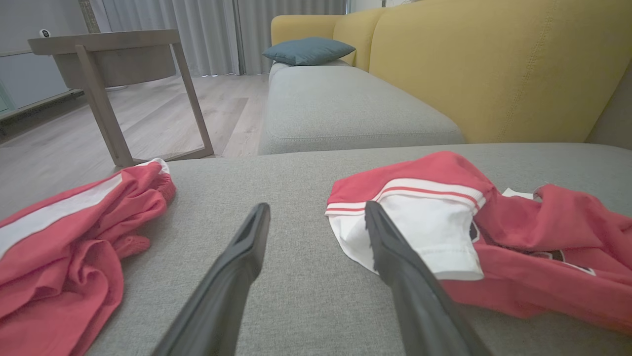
Report the depth value at the garment located at 518,237. Report lengths in m. Answer: 0.176 m
I want to know how far the wooden side table located at 114,59 is from the camera. Report lengths in m. Answer: 0.722 m
does the spot at 90,324 sit further than 0.091 m away from the lens Answer: yes
which one is more distant the spot at 488,235 or the spot at 424,273 Answer: the spot at 488,235
From the camera's point of view, which is nearer: the blue pillow located at 308,51 or the spot at 320,18? Answer: the blue pillow located at 308,51
